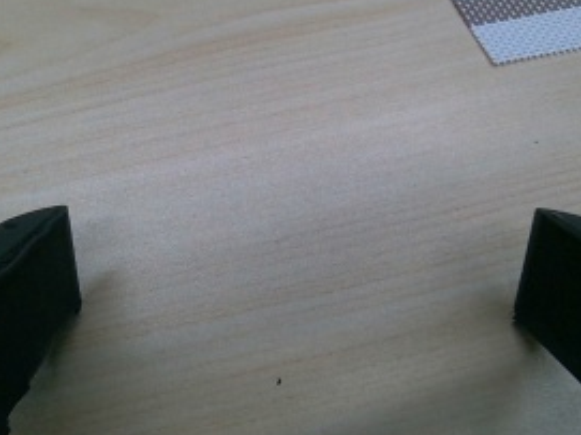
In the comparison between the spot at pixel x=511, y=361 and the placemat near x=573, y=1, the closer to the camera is the spot at pixel x=511, y=361.
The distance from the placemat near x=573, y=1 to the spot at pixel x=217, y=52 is 10.6 centimetres.
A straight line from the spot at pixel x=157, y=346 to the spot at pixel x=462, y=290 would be 6.4 centimetres long.
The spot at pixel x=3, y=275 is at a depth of 6.2 centimetres.
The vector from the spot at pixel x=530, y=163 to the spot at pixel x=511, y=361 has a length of 4.8 centimetres.
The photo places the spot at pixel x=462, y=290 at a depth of 10.2 centimetres.
